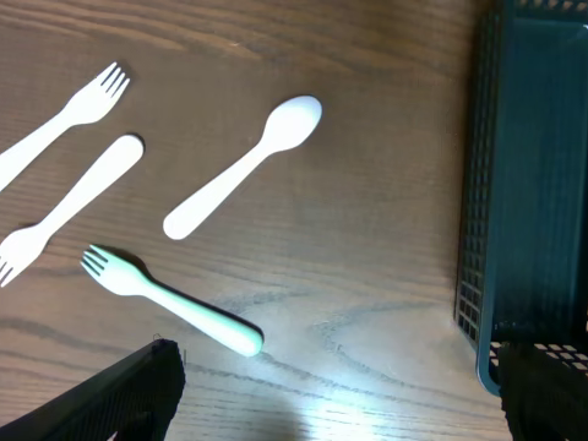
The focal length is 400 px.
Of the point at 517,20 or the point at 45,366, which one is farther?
the point at 45,366

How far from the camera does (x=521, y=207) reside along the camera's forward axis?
311mm

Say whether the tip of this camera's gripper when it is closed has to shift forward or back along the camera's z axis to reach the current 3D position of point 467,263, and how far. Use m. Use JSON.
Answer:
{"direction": "forward", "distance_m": 0.199}

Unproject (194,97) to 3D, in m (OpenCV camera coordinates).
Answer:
(-0.079, -0.098, 0.327)

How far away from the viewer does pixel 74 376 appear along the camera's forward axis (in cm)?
33.9

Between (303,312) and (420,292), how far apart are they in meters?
0.099

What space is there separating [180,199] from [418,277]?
0.203 m

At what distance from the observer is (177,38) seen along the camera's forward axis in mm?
327

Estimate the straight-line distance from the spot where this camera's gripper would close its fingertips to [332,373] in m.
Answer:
0.251

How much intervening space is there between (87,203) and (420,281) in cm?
27.6

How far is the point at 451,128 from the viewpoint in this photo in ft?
1.036

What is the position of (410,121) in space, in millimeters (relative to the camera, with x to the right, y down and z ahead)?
(96, -81, 318)

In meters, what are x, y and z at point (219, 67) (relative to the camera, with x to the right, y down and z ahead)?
(-0.058, -0.122, 0.325)

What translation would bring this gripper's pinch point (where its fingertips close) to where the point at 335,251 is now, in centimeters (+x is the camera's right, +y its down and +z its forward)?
(2.5, -0.8, 22.9)

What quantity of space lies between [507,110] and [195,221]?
270 millimetres

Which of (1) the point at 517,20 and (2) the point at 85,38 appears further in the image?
(2) the point at 85,38

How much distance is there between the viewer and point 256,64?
324mm

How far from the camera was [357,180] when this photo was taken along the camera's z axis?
0.321 metres

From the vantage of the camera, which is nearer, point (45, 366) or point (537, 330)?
point (537, 330)

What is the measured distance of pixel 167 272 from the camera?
332 millimetres

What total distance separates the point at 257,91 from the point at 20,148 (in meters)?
0.192

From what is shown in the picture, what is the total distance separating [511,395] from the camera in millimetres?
83

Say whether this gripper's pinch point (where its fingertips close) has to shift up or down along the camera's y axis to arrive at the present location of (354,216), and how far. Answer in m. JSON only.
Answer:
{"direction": "up", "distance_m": 0.037}

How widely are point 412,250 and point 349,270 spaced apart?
54 mm

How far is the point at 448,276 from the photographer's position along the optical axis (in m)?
0.319
